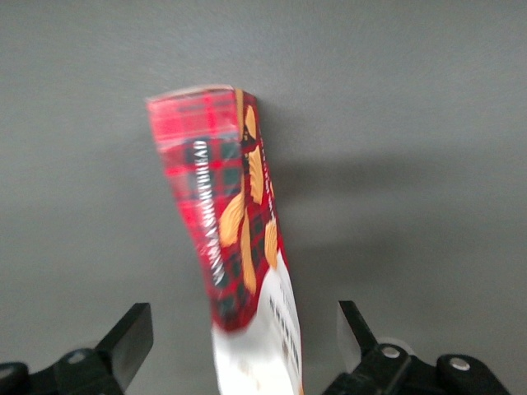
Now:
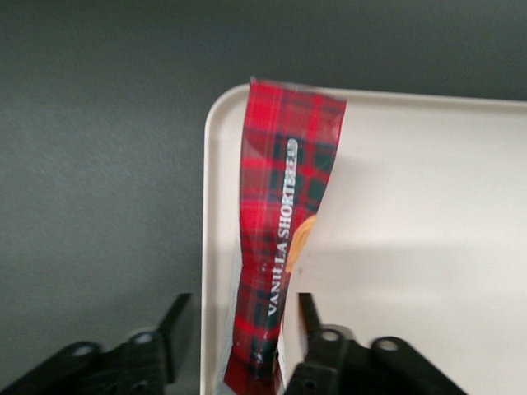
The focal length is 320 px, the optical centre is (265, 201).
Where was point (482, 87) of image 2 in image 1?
out of view
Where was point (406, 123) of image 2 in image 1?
out of view
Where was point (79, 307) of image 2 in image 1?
[511, 132]
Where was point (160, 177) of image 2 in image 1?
out of view
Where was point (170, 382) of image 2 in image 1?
on the gripper
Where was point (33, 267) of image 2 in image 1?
[473, 101]
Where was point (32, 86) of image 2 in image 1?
out of view
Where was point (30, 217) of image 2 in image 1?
[471, 54]
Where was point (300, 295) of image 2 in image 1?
on the gripper
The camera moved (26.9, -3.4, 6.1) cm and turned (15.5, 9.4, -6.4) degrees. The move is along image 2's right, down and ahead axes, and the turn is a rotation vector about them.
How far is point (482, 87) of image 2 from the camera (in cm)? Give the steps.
Same point in image 1: out of view, so can't triangulate
Depth by eye: about 24.7 cm
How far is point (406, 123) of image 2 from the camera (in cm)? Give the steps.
Same point in image 1: out of view, so can't triangulate
Depth by eye: about 23.6 cm
